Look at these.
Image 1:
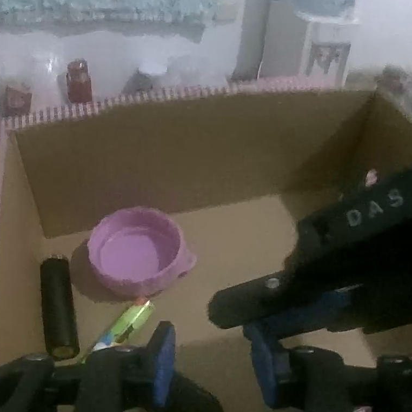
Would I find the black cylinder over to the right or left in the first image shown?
left

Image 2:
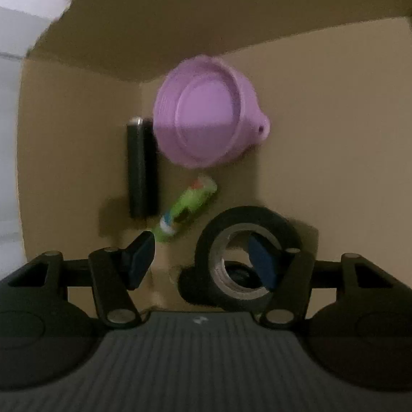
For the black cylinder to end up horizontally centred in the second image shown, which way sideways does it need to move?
right

